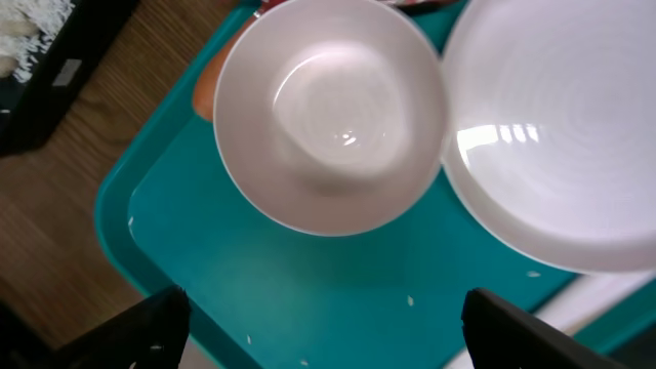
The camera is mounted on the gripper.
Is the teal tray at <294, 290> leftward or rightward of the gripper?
Left
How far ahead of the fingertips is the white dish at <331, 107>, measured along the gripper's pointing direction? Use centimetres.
13.1 cm
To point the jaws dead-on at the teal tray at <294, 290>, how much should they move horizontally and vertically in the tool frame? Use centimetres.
Left 2.2 cm; down 9.2 cm
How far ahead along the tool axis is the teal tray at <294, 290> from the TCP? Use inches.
4.2 in
